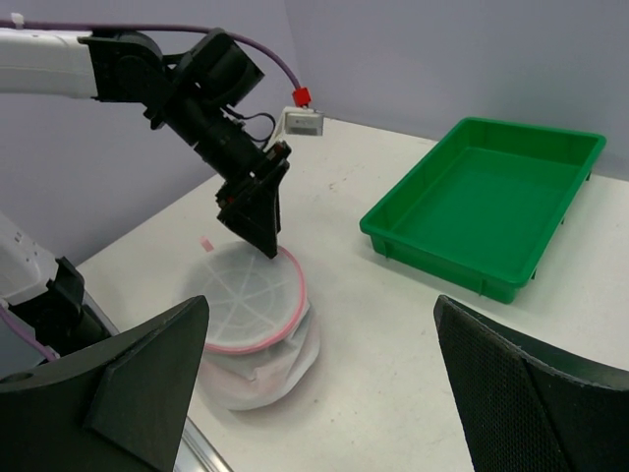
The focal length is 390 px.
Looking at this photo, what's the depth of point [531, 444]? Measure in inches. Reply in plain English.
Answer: Point [531, 444] has a depth from the camera of 3.1 in.
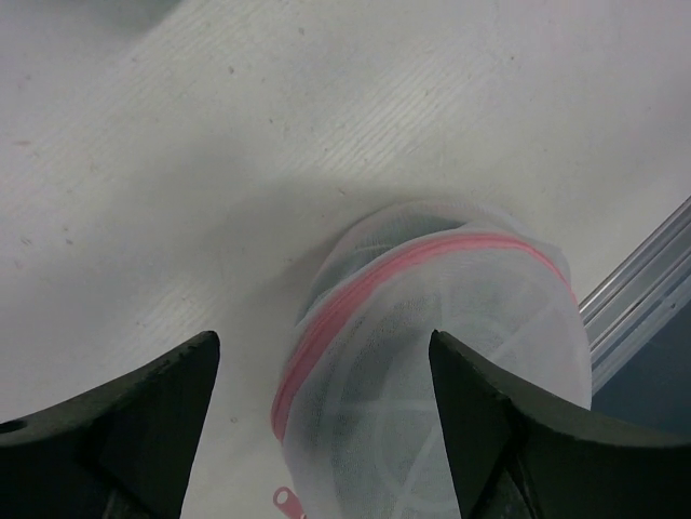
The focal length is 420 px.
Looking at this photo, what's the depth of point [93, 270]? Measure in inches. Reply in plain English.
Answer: Point [93, 270] has a depth from the camera of 8.6 in.
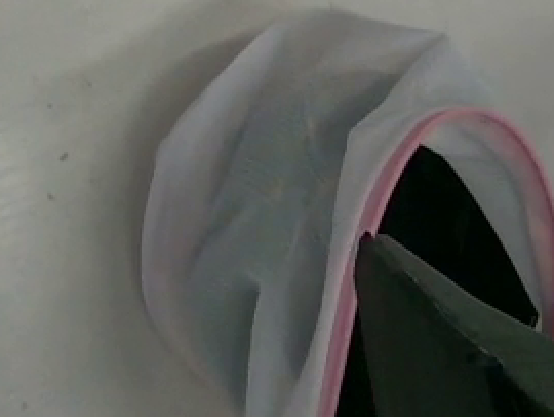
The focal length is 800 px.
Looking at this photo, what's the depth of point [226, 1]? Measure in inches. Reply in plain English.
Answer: Point [226, 1] has a depth from the camera of 13.4 in.
